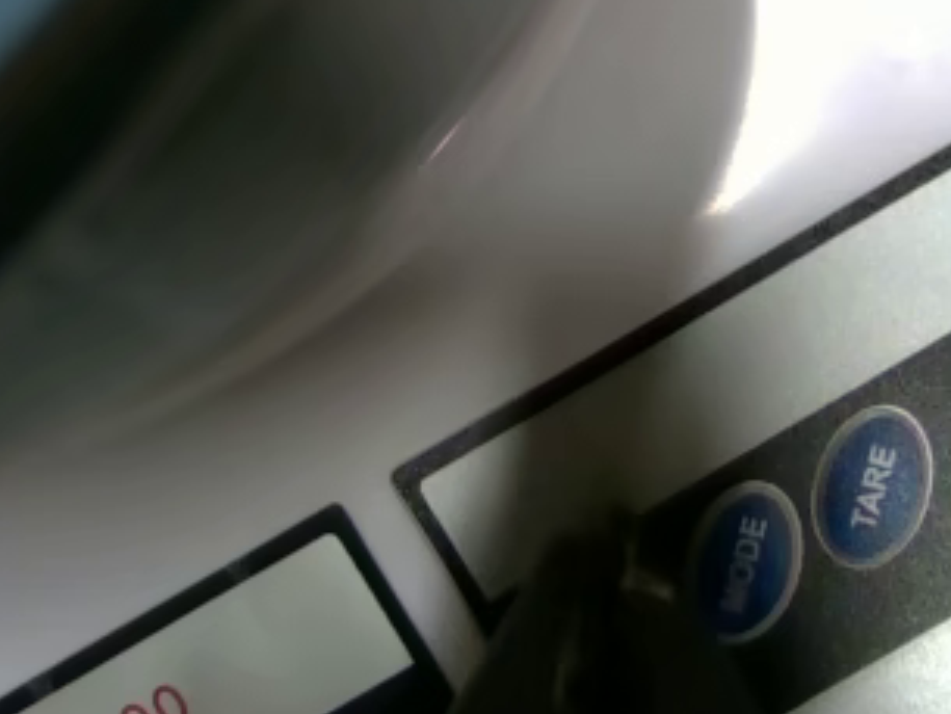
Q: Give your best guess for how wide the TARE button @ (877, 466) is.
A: roughly 1.1 centimeters
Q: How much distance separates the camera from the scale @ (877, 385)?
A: Close to 9.7 centimeters.
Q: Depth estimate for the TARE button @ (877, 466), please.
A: 9.7 centimeters or so.
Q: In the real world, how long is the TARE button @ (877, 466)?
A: I'd put the TARE button @ (877, 466) at 1.6 centimeters.
